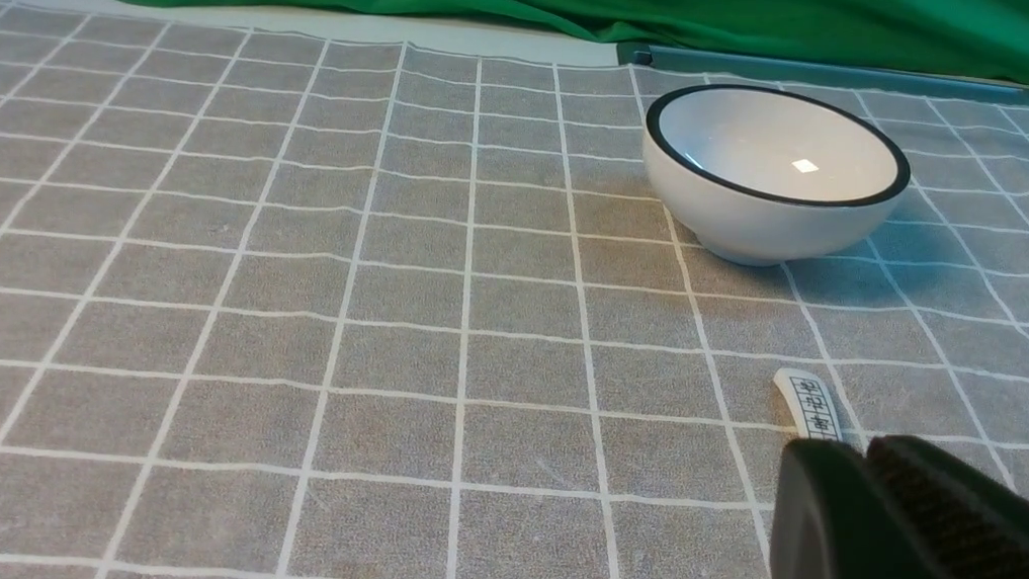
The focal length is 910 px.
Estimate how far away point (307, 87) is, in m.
0.507
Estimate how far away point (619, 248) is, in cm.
41.4
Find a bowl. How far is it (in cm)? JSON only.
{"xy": [777, 175], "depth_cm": 43.7}
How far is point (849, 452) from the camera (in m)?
0.109
